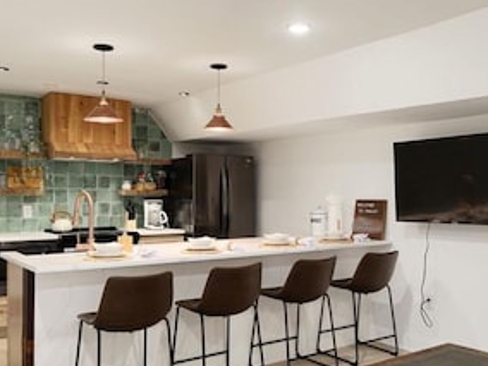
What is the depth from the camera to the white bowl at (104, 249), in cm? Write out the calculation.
Opposite edges: (89, 252), (124, 250)
Physical size across the line of sight ~ 23.1 cm
Apparent size = sqrt((124 - 89)**2 + (252 - 250)**2) = 35 px
Focal length ~ 550 px
Distance from the camera = focal length * physical size / apparent size = 550 * 23.1 / 35 = 363.0 cm
